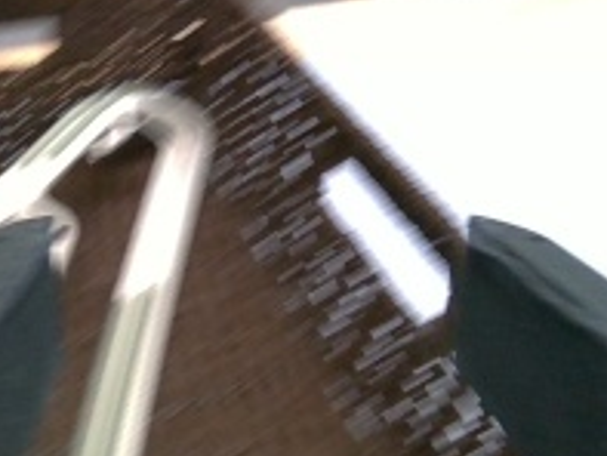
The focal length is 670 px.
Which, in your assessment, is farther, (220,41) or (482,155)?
(482,155)

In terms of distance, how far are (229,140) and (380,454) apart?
175 mm

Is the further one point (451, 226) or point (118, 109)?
point (118, 109)

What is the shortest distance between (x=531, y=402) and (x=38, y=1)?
30.6 centimetres

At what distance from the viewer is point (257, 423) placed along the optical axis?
28.8cm

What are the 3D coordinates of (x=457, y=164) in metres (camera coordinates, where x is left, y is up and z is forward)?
(-0.097, 0.041, 0.458)

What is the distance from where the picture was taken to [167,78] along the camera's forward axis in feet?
1.26

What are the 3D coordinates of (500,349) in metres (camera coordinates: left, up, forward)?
(-0.026, -0.016, 0.095)

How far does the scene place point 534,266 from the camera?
91mm

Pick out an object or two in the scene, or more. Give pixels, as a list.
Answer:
- hanger (143, 238)

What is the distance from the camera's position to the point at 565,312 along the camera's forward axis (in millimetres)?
82

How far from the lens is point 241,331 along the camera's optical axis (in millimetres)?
320

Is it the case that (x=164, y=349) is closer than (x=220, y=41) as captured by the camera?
Yes

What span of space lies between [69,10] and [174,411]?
205 mm

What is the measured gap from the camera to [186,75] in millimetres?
389

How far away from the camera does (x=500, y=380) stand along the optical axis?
96 millimetres

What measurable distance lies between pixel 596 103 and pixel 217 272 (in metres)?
0.35

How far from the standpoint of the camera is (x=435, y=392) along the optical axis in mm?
255
